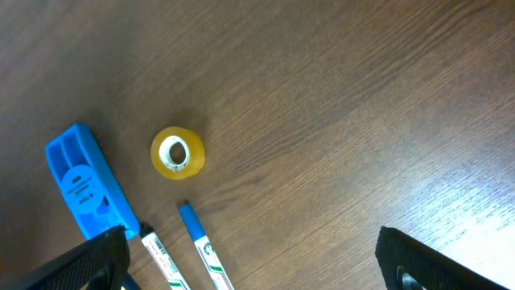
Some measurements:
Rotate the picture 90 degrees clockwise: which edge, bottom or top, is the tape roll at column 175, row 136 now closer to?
top

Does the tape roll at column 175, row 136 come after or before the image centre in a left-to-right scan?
before

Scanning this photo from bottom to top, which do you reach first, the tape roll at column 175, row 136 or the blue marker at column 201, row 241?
the blue marker

